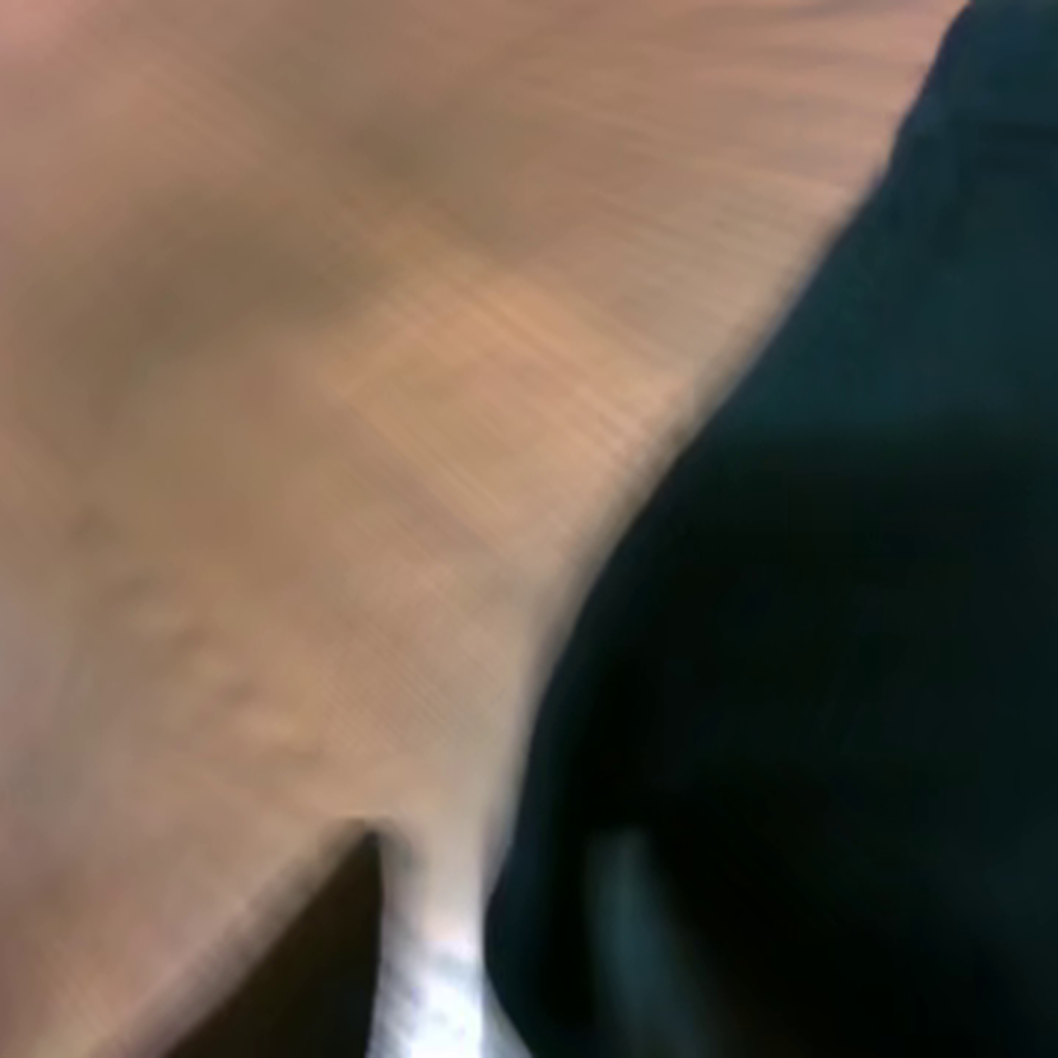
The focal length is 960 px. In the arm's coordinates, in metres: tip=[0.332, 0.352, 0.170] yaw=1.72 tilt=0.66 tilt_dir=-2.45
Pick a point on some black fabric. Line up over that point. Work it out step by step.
Black fabric: at (991, 703)
Going straight down, the gripper lands at: (741, 731)
Gap right in the image ~ 0.060 m
Gap up in the image ~ 0.008 m
Image right, in the arm's axes = (cos(yaw), sin(yaw)) = (cos(1.72), sin(1.72)) = (-0.149, 0.989)
Image up, in the arm's axes = (-sin(yaw), cos(yaw)) = (-0.989, -0.149)
Move = gap right * image right + gap up * image up = 0.060 * (-0.149, 0.989) + 0.008 * (-0.989, -0.149) = (-0.017, 0.058) m
Target = tip + move = (0.332, 0.352) + (-0.017, 0.058) = (0.315, 0.410) m
Distance to move = sqrt((-0.017)**2 + 0.058**2) = 0.060 m
Already lined up (within 0.02 m)? 0.060 >= 0.02, so no
